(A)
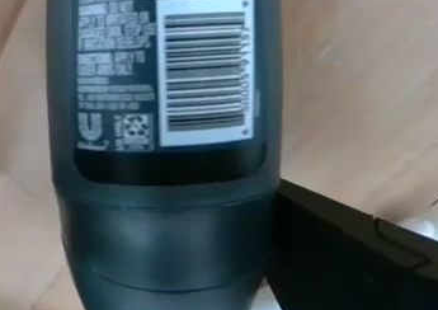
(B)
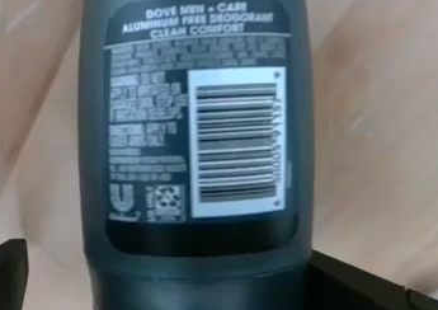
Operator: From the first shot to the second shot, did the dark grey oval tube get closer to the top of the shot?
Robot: No.
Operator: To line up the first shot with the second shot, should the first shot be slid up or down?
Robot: Down.
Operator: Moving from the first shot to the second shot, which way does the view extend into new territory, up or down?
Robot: Up.
